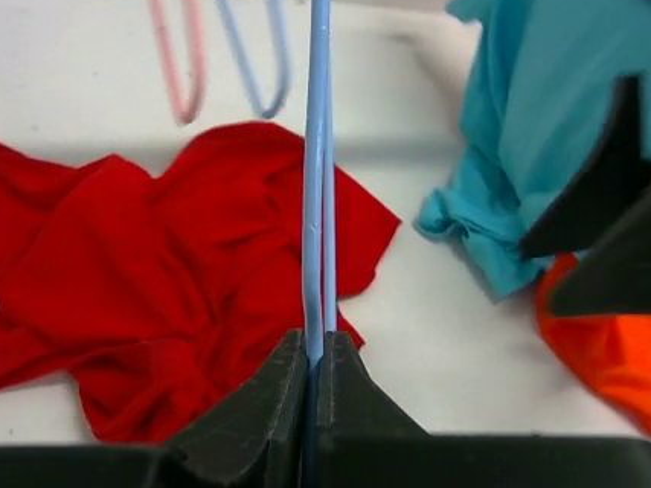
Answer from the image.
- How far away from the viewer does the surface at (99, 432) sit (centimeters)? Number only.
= 40.1
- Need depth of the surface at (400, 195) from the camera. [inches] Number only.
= 26.4
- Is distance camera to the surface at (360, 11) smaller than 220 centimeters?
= yes
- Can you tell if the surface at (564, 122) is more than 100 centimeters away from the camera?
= no
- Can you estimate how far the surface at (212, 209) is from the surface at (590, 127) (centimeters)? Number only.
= 36.2
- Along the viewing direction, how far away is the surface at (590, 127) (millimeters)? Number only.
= 563
